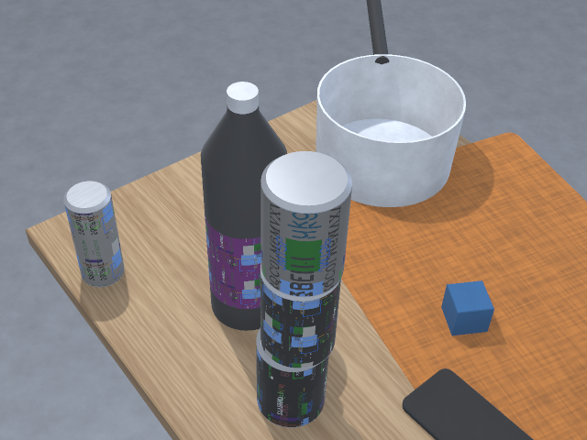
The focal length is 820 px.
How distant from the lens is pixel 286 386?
0.816 m

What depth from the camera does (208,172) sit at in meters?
0.812

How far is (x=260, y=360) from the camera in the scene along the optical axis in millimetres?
818

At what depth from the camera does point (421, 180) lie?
3.592ft

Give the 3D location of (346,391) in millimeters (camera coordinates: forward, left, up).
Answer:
(908, -58, -190)

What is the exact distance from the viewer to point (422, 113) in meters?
1.218

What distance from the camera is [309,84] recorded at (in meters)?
2.680

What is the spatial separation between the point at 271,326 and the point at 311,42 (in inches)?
87.32

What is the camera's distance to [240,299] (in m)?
0.925

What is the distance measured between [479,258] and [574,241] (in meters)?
0.135

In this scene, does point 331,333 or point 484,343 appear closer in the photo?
point 331,333

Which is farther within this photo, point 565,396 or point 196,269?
point 196,269

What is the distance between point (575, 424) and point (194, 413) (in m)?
0.409

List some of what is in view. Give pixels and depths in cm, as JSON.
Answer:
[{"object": "can", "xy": [94, 233], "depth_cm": 93.7}, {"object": "pot", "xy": [390, 114], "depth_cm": 124.4}]

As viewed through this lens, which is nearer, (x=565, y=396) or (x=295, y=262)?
(x=295, y=262)

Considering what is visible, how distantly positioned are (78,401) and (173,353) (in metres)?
0.966

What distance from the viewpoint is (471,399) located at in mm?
895

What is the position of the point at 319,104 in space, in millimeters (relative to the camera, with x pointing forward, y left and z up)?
(1091, -35, 154)
